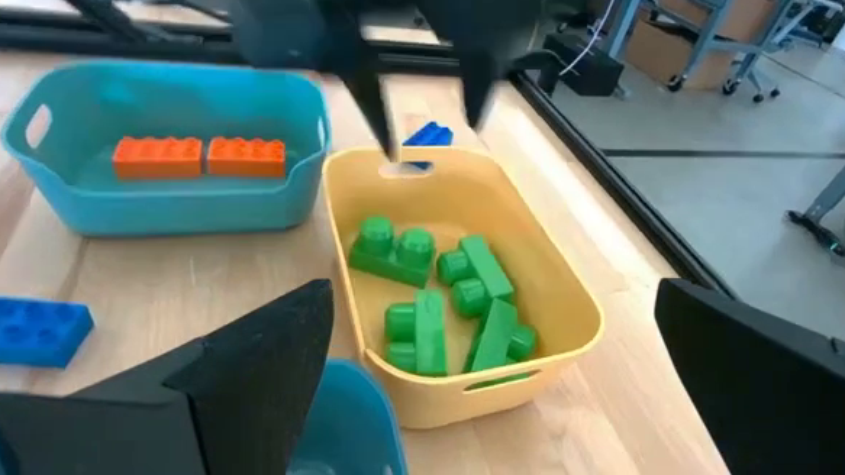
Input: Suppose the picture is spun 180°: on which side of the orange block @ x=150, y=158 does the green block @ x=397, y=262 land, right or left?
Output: left
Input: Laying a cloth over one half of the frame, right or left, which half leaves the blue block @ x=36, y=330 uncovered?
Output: right
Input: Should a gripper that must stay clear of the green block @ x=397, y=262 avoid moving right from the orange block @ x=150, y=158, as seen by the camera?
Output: yes
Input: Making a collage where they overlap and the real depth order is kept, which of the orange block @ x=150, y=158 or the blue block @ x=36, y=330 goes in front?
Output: the blue block
